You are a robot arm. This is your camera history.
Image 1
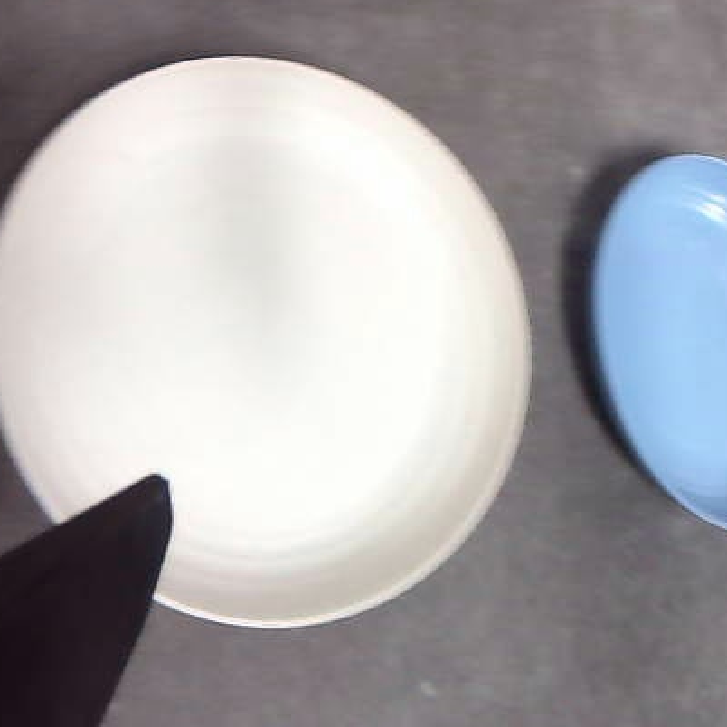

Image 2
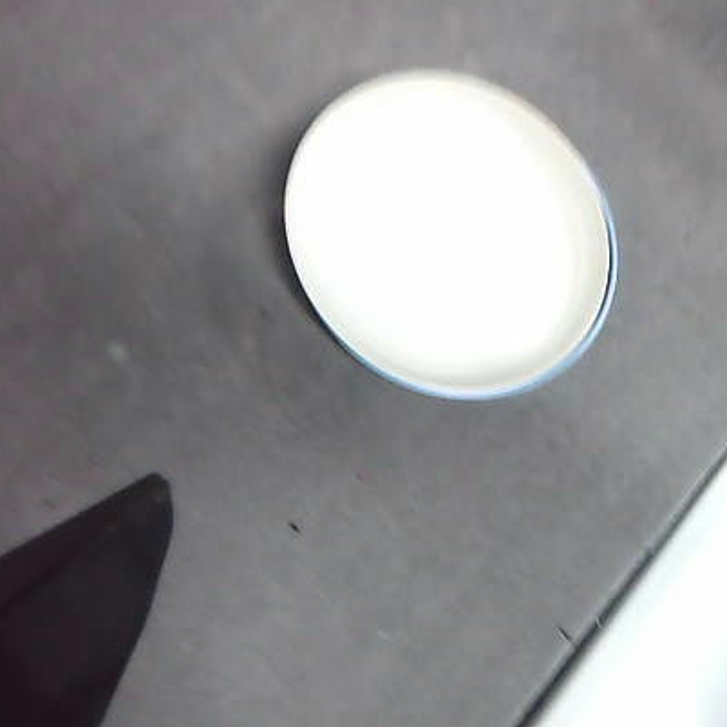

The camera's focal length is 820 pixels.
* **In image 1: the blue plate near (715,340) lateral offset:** 12.9 cm right
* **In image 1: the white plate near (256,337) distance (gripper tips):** 20.7 cm
